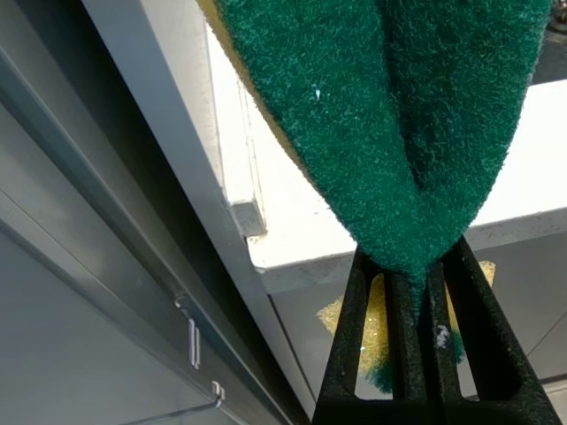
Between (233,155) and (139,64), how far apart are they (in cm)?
10.0

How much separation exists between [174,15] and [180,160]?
65mm

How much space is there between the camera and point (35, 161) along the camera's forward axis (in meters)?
0.22

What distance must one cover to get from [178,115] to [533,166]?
23.8 centimetres

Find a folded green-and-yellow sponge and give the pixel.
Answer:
[380,81]

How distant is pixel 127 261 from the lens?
0.30m

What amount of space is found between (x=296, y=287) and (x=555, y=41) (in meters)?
0.55

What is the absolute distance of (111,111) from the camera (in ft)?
0.86

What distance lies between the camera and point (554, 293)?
0.56m

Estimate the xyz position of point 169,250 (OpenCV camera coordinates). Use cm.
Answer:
(-6.2, 2.2, 33.3)

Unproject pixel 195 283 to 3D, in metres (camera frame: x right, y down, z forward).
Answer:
(-0.054, 0.046, 0.375)

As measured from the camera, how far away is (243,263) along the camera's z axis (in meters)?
0.36

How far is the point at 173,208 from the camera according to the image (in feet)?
1.10

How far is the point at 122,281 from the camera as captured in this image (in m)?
0.29

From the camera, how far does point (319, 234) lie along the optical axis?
1.156 feet
